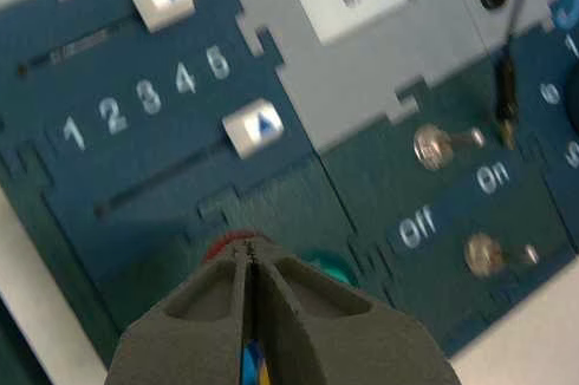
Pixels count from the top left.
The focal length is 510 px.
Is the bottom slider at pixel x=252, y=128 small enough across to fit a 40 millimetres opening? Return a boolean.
true
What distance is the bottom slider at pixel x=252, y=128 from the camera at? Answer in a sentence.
The distance from the camera to the bottom slider at pixel x=252, y=128 is 19.6 centimetres.
